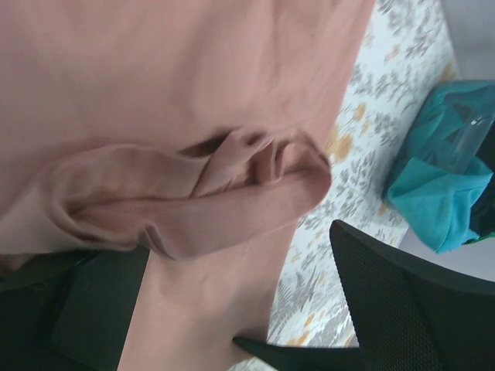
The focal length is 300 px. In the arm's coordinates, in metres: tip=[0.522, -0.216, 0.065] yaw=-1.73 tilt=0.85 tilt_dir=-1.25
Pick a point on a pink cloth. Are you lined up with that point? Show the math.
Pink cloth: pixel (165, 124)
Going straight down, the gripper lands at: (215, 210)
Offset right in the image ~ -0.015 m
Offset up in the image ~ 0.046 m
Image right, in the arm's axes = (cos(yaw), sin(yaw)) = (cos(-1.73), sin(-1.73)) = (-0.159, -0.987)
Image up, in the arm's axes = (-sin(yaw), cos(yaw)) = (0.987, -0.159)
Move = offset right * image right + offset up * image up = -0.015 * (-0.159, -0.987) + 0.046 * (0.987, -0.159) = (0.048, 0.007) m
New position = tip + move = (0.522, -0.216) + (0.048, 0.007) = (0.570, -0.209) m
Distance to move = sqrt(0.048**2 + 0.007**2) = 0.049 m
Lined up (within 0.02 m)? 0.049 >= 0.02, so no
